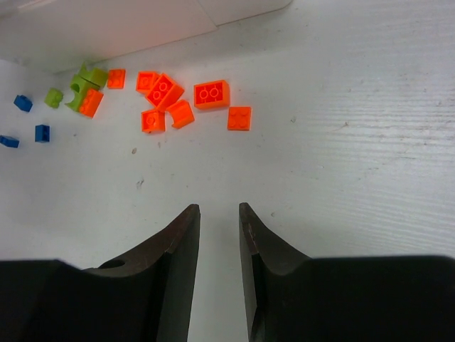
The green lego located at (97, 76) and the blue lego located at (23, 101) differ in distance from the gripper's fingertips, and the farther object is the blue lego.
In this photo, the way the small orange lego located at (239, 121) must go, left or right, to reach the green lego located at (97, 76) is left.
